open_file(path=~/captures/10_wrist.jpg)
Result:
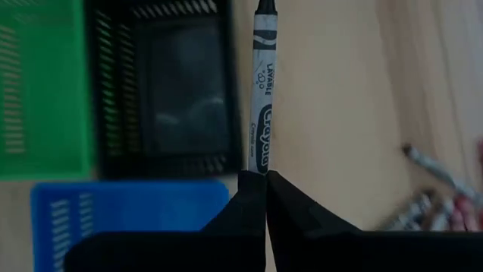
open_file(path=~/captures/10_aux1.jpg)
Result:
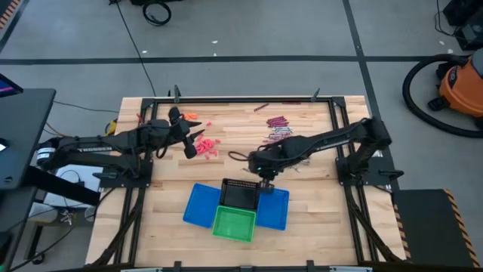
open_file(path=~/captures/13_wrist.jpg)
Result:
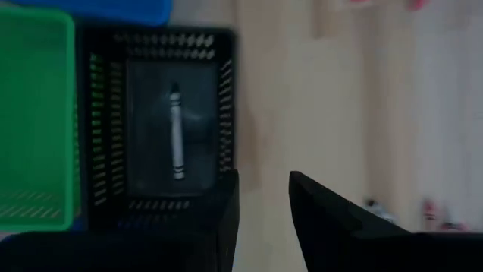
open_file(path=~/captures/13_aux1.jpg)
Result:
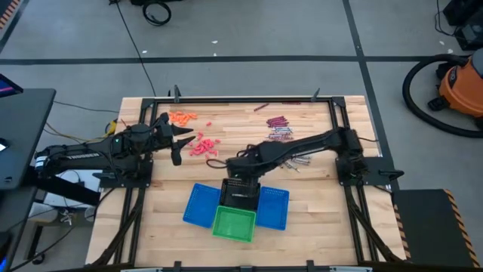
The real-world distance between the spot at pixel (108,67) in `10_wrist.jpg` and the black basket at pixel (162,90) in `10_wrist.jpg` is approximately 0.05 metres.
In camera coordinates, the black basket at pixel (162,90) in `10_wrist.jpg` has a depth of 0.23 metres.
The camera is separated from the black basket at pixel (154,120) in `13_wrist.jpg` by 0.22 metres.
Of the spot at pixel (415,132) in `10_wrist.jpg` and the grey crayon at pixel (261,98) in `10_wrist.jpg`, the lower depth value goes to the grey crayon at pixel (261,98) in `10_wrist.jpg`.
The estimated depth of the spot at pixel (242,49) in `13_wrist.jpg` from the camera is 0.23 metres.
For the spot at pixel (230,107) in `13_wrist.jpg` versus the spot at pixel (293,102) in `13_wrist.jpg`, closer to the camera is the spot at pixel (230,107) in `13_wrist.jpg`.
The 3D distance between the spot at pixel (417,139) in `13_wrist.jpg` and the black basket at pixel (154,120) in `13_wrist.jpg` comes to 0.27 metres.
